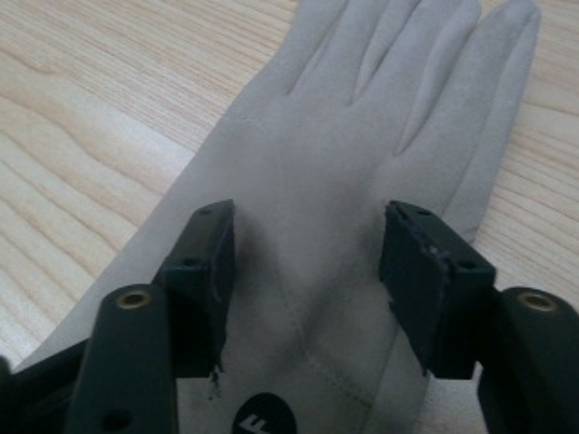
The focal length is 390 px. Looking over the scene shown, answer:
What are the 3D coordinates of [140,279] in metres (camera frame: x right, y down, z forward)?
(-0.036, 0.015, 0.094)

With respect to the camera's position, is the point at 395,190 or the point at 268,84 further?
the point at 268,84

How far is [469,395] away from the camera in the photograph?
0.101 metres

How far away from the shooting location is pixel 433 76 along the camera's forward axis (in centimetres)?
12.8

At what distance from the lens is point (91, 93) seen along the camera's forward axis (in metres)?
0.138

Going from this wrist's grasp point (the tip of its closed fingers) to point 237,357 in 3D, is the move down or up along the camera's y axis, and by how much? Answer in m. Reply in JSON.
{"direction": "down", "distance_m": 0.025}

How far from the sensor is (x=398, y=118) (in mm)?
119

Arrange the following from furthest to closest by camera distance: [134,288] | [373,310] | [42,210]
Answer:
[42,210]
[373,310]
[134,288]

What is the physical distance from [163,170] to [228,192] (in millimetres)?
34

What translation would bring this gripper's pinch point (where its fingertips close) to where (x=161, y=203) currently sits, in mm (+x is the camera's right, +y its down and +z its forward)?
(-41, -10, 2)

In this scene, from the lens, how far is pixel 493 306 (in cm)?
6.8

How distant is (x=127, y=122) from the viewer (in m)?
0.133

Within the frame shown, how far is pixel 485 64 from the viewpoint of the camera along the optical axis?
5.08 inches

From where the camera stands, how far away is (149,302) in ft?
0.207

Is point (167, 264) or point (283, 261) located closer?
point (167, 264)

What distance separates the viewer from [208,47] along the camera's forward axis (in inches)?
5.93

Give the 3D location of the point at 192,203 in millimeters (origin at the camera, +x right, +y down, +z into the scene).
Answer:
(-26, -4, 102)

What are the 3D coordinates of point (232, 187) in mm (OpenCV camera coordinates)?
(-15, -8, 105)

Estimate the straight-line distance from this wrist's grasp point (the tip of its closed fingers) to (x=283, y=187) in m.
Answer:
0.018

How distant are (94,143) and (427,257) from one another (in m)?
0.111

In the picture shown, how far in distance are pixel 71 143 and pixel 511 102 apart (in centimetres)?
14.2

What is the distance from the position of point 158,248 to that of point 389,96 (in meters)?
0.083

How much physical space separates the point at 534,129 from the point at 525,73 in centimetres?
2.2

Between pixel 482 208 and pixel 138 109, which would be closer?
pixel 482 208

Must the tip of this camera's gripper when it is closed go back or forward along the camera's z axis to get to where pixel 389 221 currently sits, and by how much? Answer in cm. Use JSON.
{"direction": "back", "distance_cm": 2.2}

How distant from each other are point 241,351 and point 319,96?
7.9 cm

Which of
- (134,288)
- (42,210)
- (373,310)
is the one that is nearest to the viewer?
(134,288)
